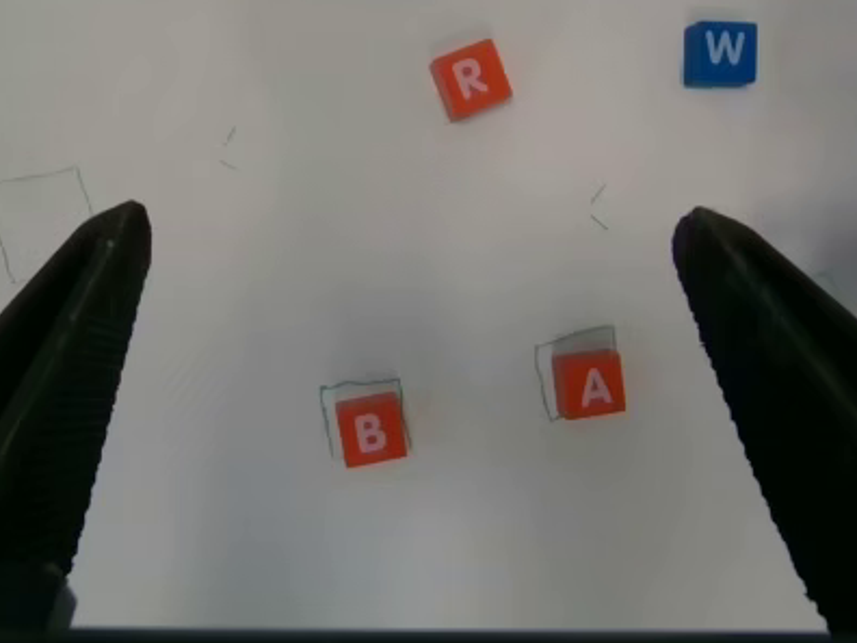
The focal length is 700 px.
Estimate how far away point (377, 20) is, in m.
0.341
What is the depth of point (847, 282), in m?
0.364
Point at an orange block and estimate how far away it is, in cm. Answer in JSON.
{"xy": [373, 414], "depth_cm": 33.1}
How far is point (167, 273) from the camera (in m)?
0.337
